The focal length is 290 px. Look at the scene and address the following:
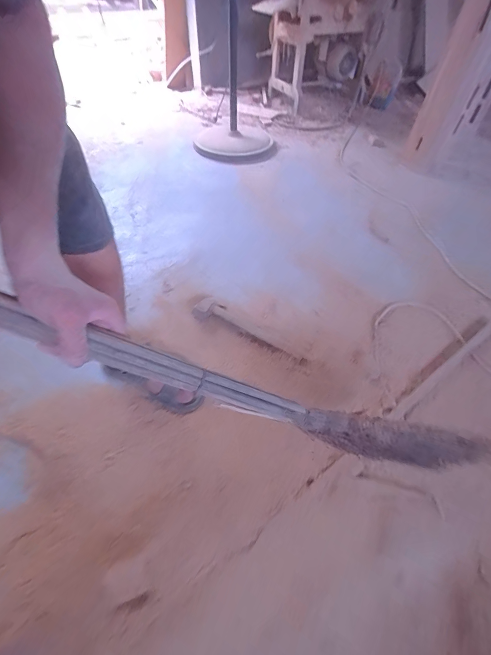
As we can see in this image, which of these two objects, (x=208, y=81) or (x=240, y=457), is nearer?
(x=240, y=457)

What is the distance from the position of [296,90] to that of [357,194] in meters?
1.246

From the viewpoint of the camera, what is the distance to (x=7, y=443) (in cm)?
61.7

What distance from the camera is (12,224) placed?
0.290 metres

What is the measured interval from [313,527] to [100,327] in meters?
0.491

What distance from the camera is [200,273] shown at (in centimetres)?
95.5

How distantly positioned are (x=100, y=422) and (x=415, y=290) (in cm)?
102.6

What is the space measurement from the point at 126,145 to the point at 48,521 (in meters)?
1.773

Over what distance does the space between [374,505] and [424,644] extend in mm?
181

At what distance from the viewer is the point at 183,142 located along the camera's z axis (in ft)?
5.573

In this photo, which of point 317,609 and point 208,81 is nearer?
point 317,609

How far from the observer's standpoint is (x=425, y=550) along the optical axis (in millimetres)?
504

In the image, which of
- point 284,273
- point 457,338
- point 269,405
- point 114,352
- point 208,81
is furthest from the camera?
point 208,81

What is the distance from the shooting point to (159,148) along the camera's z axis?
1.606m

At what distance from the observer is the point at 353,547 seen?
505 millimetres

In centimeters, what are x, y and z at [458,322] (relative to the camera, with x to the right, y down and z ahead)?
(61.0, -1.5, 84.1)

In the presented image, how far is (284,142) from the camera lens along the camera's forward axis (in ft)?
5.858

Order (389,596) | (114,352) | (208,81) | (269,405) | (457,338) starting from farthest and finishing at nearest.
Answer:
(208,81) > (457,338) > (389,596) > (269,405) > (114,352)

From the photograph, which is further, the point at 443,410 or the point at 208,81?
the point at 208,81

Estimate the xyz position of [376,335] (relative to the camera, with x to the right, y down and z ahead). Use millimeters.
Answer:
(362, 23, 815)

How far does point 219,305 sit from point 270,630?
0.662m

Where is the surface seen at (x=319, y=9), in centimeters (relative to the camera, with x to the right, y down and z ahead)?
(42.1, -180.5, 166.8)

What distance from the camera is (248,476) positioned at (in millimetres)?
564
